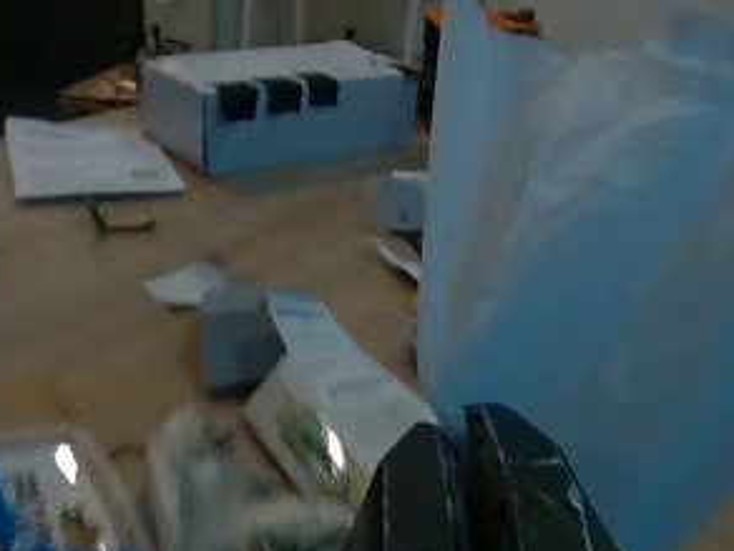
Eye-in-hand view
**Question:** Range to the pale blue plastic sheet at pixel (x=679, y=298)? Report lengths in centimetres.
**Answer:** 12.0 centimeters

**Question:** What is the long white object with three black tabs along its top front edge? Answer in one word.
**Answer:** Box

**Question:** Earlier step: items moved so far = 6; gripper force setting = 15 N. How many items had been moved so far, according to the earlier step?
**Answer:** 6 items had been moved so far.

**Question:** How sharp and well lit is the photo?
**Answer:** The photo is blurry and rather dimly lit.

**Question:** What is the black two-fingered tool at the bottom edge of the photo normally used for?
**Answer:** It is used for gripping and picking up objects.

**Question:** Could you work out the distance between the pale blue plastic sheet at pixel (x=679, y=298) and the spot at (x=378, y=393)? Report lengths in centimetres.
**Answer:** 24.4 centimeters

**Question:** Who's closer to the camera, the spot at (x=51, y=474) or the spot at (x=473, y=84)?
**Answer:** the spot at (x=473, y=84)

